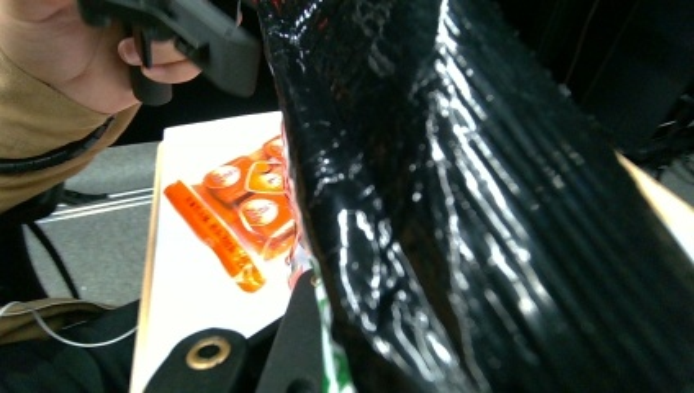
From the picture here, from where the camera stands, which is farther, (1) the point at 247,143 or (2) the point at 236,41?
(1) the point at 247,143

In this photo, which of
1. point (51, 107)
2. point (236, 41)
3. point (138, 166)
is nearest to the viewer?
point (236, 41)

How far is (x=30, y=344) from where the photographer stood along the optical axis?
0.336 metres

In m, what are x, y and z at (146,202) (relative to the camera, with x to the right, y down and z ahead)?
(-0.726, 0.021, 1.286)

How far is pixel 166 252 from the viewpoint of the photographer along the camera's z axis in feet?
1.125

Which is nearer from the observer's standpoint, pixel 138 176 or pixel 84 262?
pixel 84 262

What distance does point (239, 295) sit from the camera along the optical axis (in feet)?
1.018

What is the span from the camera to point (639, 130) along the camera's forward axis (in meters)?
1.407

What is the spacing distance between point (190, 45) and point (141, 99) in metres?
0.117

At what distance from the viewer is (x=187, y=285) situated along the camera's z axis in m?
0.318

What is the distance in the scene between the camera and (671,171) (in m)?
1.468

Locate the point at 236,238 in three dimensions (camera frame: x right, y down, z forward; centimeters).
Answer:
(-10.7, 4.1, 34.8)

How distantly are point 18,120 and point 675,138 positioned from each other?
6.565 ft

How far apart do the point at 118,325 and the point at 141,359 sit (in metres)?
0.133

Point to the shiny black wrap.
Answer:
(491, 203)

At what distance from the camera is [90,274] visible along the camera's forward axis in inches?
42.83

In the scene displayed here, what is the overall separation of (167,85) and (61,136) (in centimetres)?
8.7

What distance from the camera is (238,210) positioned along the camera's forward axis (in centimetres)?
36.2
